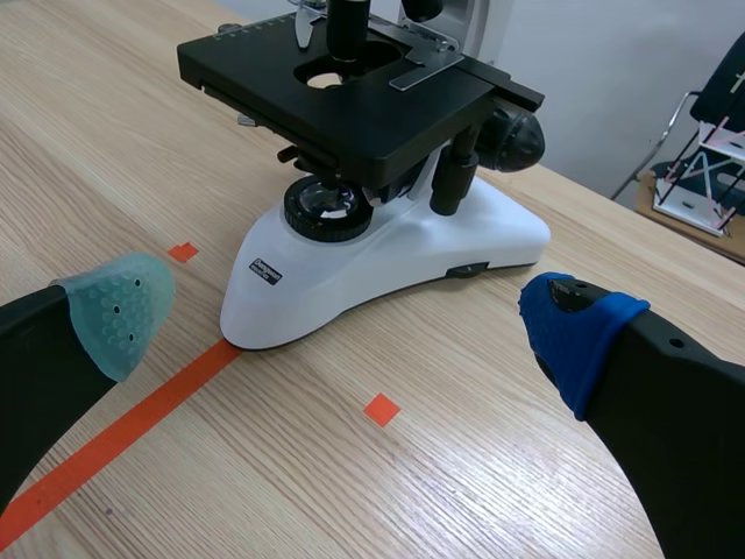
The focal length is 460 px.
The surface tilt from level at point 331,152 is 83 deg.
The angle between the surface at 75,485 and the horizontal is 0 deg.
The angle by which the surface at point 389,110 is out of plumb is 90 deg.
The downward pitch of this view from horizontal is 49 deg.
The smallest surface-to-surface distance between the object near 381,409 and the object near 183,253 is 198 millimeters.
